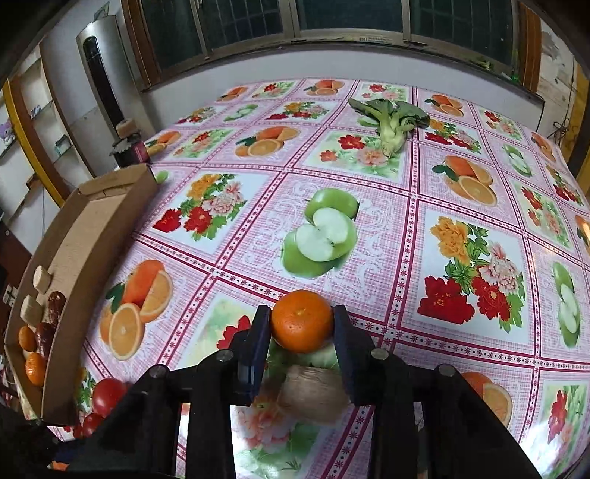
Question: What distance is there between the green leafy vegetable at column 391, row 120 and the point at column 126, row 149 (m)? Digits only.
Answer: 0.381

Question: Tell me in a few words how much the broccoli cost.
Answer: Can't tell from the photo.

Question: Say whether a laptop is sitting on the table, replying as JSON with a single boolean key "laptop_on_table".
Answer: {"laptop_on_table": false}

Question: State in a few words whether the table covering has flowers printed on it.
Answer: Yes, it has printed flowers.

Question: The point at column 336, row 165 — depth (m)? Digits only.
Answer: 0.221

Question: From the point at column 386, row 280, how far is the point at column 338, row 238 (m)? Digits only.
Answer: 0.045

